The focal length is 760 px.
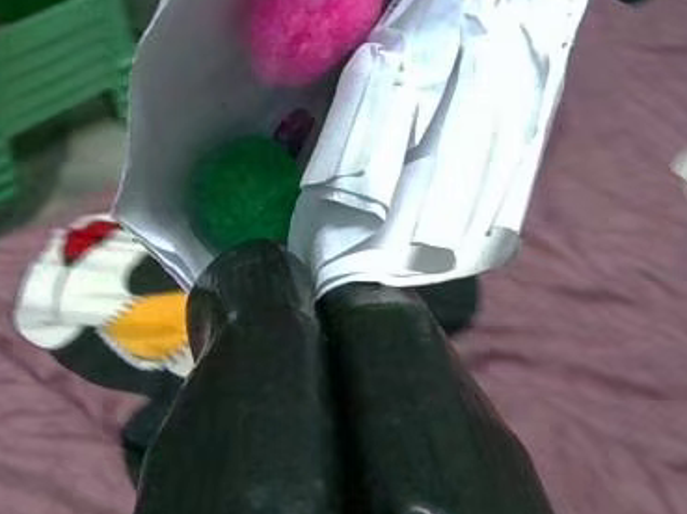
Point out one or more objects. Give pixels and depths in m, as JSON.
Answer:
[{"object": "crumpled white wrapper", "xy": [438, 121], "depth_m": 0.101}]

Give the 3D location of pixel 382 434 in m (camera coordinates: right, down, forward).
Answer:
(0.003, 0.015, 0.064)

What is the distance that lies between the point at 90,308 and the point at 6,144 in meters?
0.697

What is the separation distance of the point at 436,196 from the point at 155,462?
0.050 m

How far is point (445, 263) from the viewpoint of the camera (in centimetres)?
9.6

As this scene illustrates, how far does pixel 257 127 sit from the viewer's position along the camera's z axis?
0.112m

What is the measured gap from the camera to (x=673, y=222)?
0.556 m

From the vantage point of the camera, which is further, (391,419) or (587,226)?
(587,226)

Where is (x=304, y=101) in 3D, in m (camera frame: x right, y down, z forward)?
(-0.006, -0.023, 0.111)

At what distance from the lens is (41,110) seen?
3.393 ft

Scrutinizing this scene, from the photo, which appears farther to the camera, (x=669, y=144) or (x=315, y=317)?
(x=669, y=144)

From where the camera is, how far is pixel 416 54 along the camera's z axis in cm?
10.3

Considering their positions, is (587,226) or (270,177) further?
(587,226)

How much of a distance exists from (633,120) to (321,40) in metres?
0.592

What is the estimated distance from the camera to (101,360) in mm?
393

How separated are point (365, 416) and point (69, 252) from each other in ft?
1.414

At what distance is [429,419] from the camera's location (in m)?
0.065

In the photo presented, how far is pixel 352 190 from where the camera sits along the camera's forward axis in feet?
0.305
